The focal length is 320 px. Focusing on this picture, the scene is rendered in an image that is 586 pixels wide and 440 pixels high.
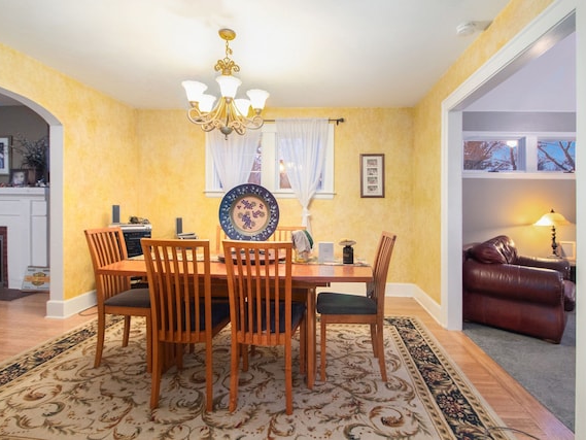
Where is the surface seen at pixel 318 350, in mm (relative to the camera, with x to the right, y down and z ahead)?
(204, 1050, 2606)

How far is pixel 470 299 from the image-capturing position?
3.24 metres

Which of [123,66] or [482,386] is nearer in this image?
[482,386]

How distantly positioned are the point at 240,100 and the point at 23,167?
3890 millimetres

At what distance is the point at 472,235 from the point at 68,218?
506 cm

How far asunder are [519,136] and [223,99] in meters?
4.32

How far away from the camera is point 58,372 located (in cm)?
218

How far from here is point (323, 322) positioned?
6.90ft

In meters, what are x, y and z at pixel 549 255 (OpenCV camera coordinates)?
(3.52, 0.48, 4.57)

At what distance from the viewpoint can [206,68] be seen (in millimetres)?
3073

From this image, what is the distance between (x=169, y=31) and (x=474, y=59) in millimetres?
2404

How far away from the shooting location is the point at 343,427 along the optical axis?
170cm

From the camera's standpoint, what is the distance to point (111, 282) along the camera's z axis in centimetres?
236

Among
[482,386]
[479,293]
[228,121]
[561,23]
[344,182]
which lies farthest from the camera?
[344,182]

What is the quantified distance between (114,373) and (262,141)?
3.10 meters

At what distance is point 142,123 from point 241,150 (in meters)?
1.48

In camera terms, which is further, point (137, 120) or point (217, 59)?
point (137, 120)

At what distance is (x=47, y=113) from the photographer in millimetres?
3086

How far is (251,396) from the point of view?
1956 millimetres

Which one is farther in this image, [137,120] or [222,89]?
[137,120]

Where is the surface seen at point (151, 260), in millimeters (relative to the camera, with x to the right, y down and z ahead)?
(-802, 228, 1810)

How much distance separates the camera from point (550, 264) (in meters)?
3.58

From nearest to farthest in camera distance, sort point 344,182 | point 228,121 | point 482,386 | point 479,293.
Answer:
1. point 482,386
2. point 228,121
3. point 479,293
4. point 344,182
